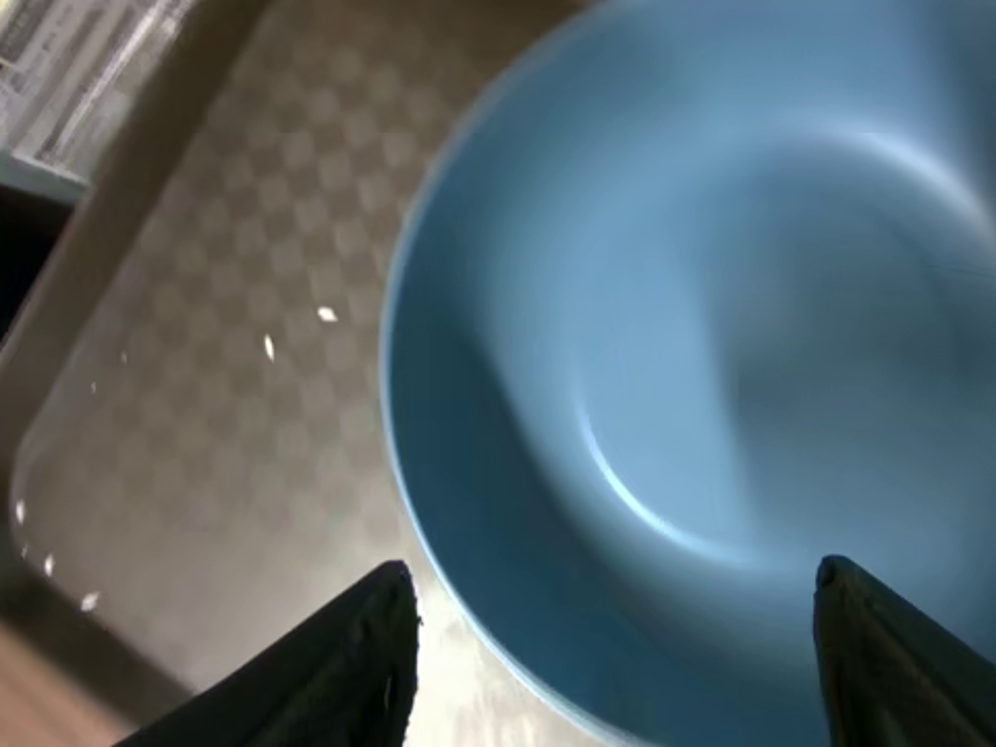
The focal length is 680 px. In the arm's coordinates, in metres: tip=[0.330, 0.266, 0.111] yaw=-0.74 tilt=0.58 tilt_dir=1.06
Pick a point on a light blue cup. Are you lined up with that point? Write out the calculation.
Light blue cup: pixel (820, 310)
Spot straight below the gripper: (657, 532)
Offset right in the picture: about 0.051 m
Offset up in the picture: about 0.068 m
Picture right, in the arm's axes = (cos(yaw), sin(yaw)) = (cos(-0.74), sin(-0.74)) = (0.738, -0.674)
Picture up, in the arm's axes = (-sin(yaw), cos(yaw)) = (0.674, 0.738)
Move = offset right * picture right + offset up * picture up = 0.051 * (0.738, -0.674) + 0.068 * (0.674, 0.738) = (0.083, 0.016) m
Goal = tip + move = (0.330, 0.266) + (0.083, 0.016) = (0.413, 0.282) m
Length of the move = sqrt(0.083^2 + 0.016^2) = 0.085 m
Lined up (within 0.02 m)? 0.085 >= 0.02, so no
